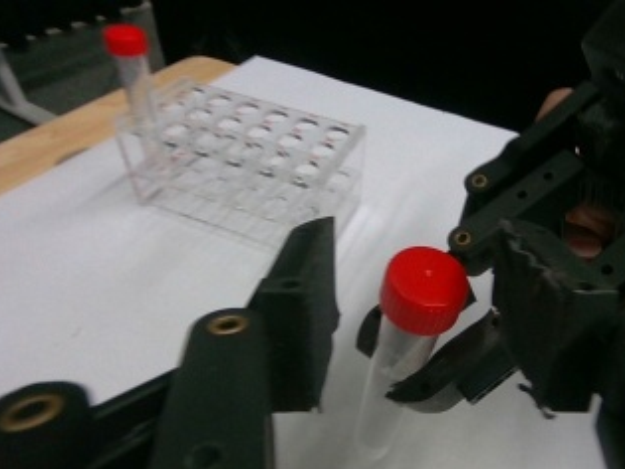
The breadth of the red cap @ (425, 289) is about 2.1 cm.
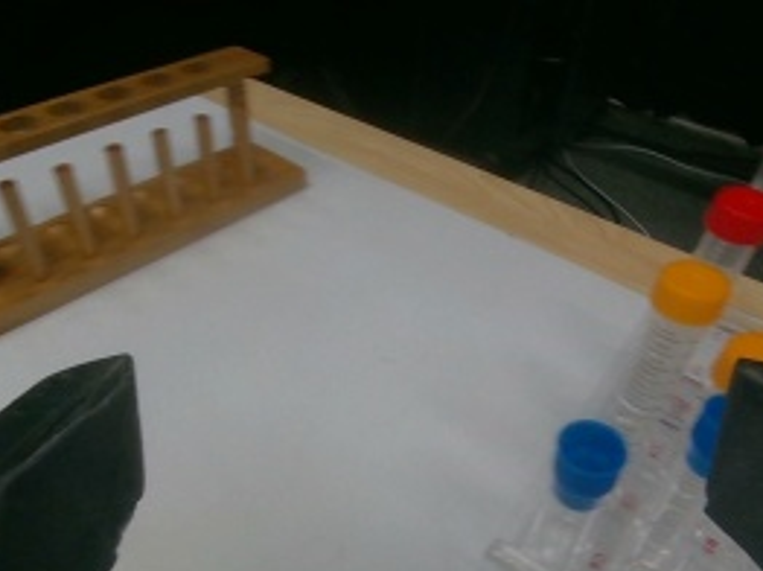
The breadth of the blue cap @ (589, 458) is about 1.6 cm.
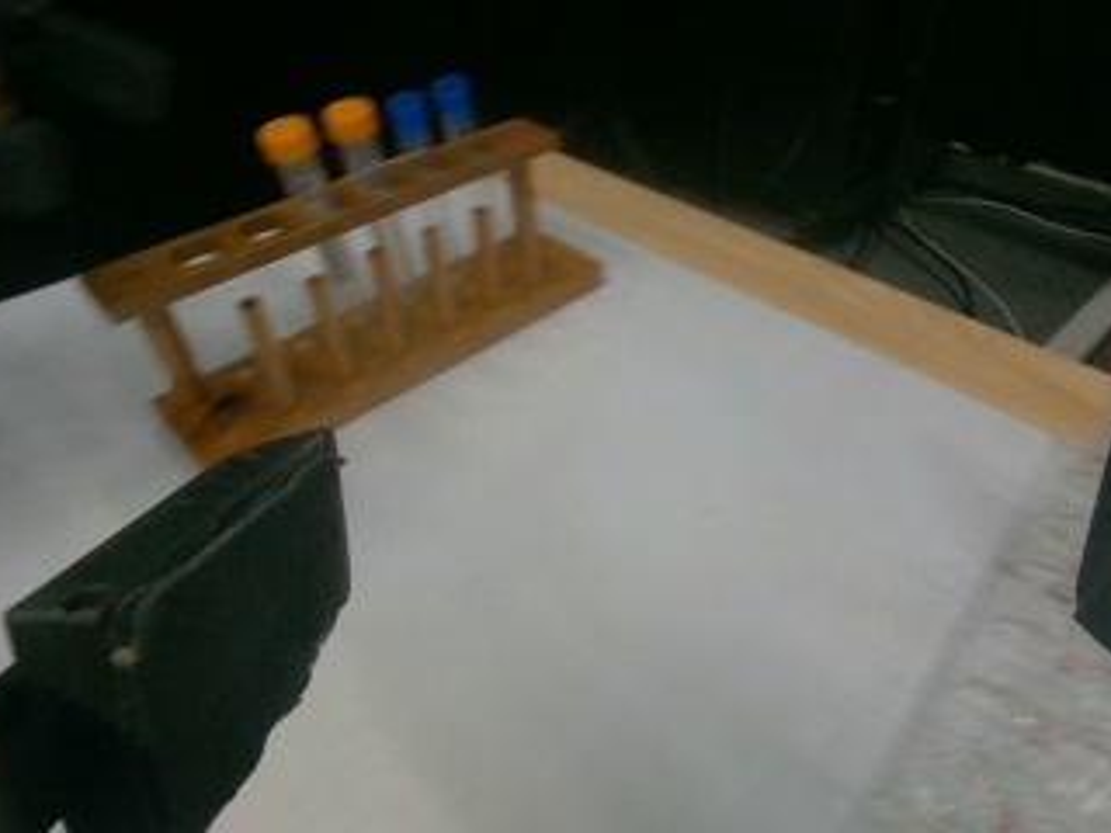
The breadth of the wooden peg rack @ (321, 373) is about 9.7 cm.
